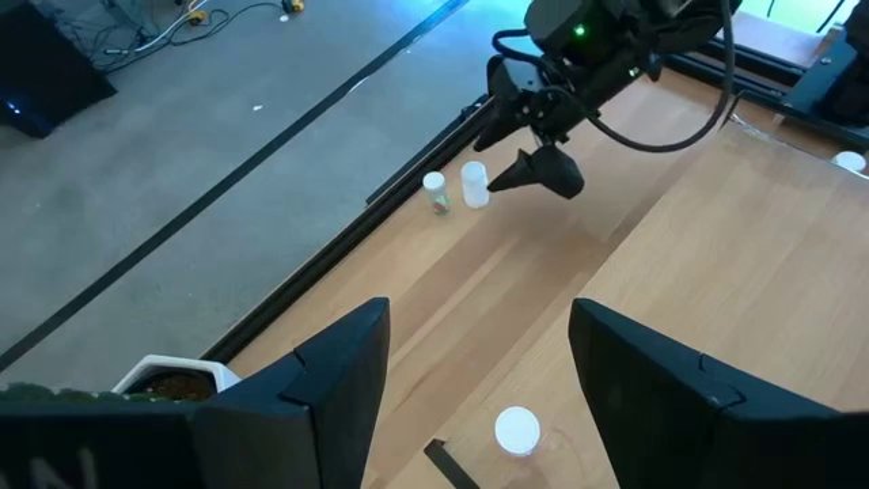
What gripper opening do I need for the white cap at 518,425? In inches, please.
1.0 inches
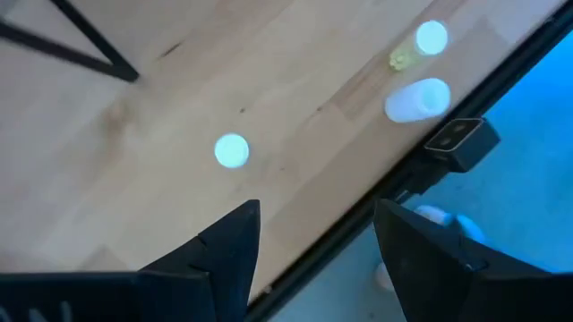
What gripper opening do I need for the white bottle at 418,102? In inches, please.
1.2 inches
